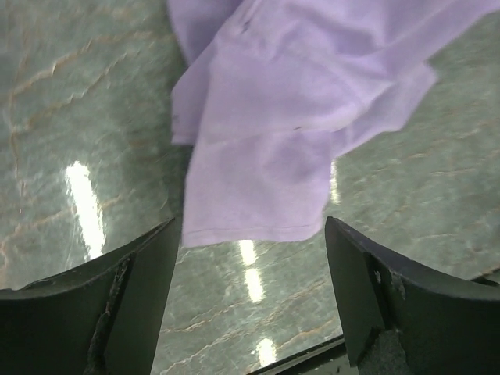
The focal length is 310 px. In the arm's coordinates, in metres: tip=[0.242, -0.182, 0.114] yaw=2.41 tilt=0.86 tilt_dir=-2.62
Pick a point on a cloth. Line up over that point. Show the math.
Cloth: at (291, 82)
Going straight down, the gripper lands at: (212, 205)
Gap right in the picture ~ 0.044 m
Gap up in the picture ~ 0.084 m
Picture right, in the arm's axes = (cos(yaw), sin(yaw)) = (cos(2.41), sin(2.41)) = (-0.744, 0.668)
Picture up, in the arm's axes = (-sin(yaw), cos(yaw)) = (-0.668, -0.744)
Move = gap right * picture right + gap up * picture up = 0.044 * (-0.744, 0.668) + 0.084 * (-0.668, -0.744) = (-0.089, -0.033) m
New position = tip + move = (0.242, -0.182) + (-0.089, -0.033) = (0.153, -0.215) m
Distance to move = sqrt((-0.089)**2 + (-0.033)**2) = 0.095 m
Lined up to begin with (within 0.02 m)? 0.095 >= 0.02, so no
